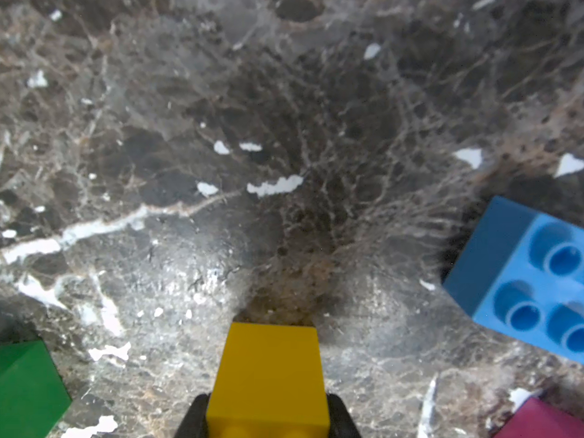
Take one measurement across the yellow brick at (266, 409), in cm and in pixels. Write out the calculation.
Real size ≈ 3.1 cm
Opposite edges: (207, 409), (327, 409)
Size in the image = 327 − 207 = 120 px
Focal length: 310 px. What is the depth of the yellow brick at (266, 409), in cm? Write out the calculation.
Distance from the camera = focal length × real size / size in the image = 310 × 3.1 / 120 = 8.0 cm
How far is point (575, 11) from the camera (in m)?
0.079
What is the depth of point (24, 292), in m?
0.120
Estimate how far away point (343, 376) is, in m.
0.119
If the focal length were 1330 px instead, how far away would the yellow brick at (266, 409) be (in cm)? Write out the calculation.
Distance from the camera = focal length × real size / size in the image = 1330 × 3.1 / 120 = 34.4 cm
